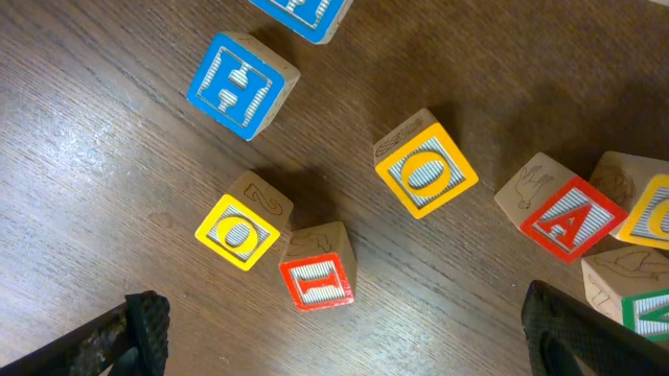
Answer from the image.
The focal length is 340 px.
**The yellow-faced cube at pixel <423, 168> - right of the hand or not?**
Yes

**Fingertips to the red-faced cube at pixel <317, 265>, what's the distance, in centimeters?**
~6.2 cm

**How far in front of the tool tip does the yellow-faced cube at pixel <423, 168> sit along the gripper's axis, ignoring sideways offset, in centimeters?**
~5.2 cm

